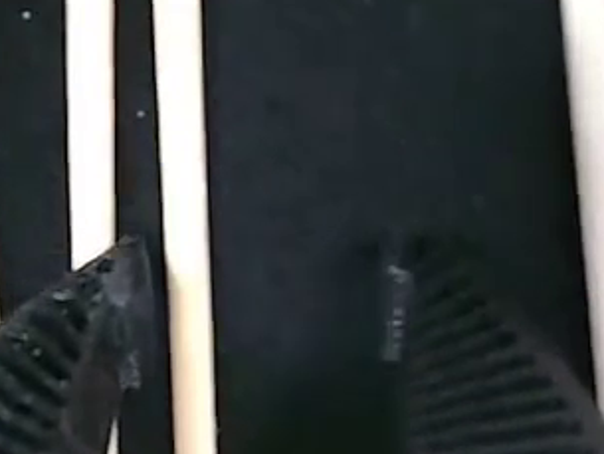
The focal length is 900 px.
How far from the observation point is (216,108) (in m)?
0.12

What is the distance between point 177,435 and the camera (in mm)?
131

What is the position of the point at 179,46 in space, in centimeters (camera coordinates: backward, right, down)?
(-11.3, -1.6, -2.3)

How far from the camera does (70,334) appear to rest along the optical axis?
0.344ft

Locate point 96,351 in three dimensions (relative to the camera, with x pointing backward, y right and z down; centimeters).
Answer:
(-10.5, -2.4, 1.5)

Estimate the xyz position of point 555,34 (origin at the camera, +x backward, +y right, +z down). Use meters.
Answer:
(-0.121, 0.033, -0.026)

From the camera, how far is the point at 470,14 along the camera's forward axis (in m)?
0.12

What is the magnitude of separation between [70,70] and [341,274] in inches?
1.84

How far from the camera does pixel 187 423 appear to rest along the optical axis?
131 mm

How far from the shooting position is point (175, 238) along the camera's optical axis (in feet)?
0.40

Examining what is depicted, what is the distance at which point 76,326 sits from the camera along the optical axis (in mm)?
107

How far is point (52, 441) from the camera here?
92 millimetres

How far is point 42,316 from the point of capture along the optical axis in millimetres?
106

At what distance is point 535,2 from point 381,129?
26 millimetres

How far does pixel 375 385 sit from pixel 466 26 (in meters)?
0.05

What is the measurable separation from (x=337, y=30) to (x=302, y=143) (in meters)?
0.02

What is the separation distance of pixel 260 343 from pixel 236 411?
0.43 inches

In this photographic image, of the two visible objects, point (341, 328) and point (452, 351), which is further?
point (341, 328)

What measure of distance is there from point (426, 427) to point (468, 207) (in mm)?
41
